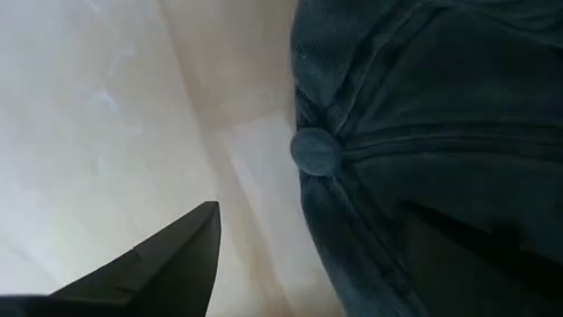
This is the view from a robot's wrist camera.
Question: i need the depth for pixel x=238, y=165
Answer: Estimated at 137 mm.

Question: i need the depth for pixel x=423, y=292
Answer: Estimated at 93 mm.

Question: i need the depth for pixel x=109, y=62
Answer: Estimated at 111 mm.

Question: i need the depth for pixel x=538, y=198
Answer: Estimated at 112 mm.

Question: i need the depth for pixel x=9, y=124
Answer: Estimated at 119 mm.

